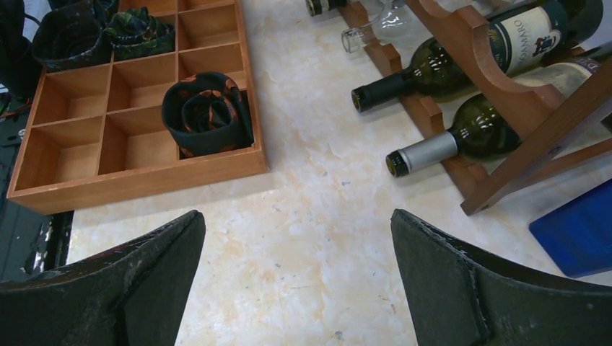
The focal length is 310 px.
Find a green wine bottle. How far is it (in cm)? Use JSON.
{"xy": [538, 28], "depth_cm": 33.9}
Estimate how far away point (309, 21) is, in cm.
48.6
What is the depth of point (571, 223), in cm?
26.9
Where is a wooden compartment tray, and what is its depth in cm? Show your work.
Location: (98, 158)
Endpoints: (30, 116), (252, 79)
Size in the image = √((252 - 30)² + (116 - 79)²) = 225 px
True size ≈ 26.2 cm
Distance from the camera = focal length · true size / size in the image = 310 · 26.2 / 225 = 36.1 cm
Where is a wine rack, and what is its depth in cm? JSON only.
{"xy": [549, 119], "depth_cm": 20.4}
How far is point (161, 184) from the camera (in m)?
0.341
